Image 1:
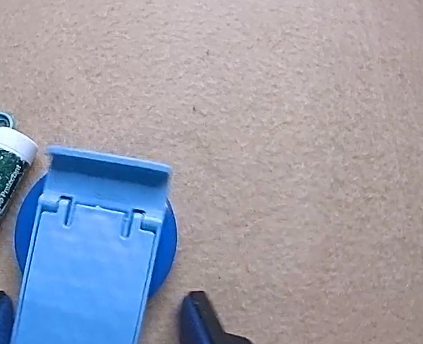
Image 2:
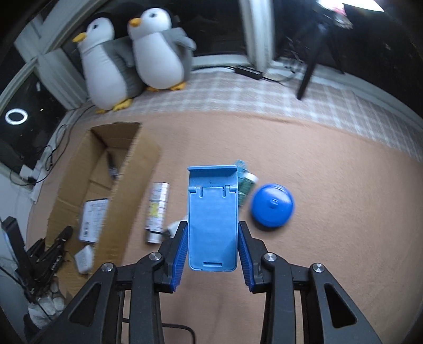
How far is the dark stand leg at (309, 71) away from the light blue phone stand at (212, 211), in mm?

282

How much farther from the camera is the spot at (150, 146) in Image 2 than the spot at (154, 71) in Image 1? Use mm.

65

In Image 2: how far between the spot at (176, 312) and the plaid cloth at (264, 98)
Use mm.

362

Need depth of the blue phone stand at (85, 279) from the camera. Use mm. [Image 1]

106

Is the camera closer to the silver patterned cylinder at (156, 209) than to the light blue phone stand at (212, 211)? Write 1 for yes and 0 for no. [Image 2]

0

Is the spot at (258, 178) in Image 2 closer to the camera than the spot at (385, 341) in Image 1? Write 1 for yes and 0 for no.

0

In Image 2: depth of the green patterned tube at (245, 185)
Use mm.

187

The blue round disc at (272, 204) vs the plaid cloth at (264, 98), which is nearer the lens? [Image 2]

blue round disc

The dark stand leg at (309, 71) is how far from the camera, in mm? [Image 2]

194

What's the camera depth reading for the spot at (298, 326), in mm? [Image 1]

130

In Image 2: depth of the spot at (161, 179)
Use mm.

231

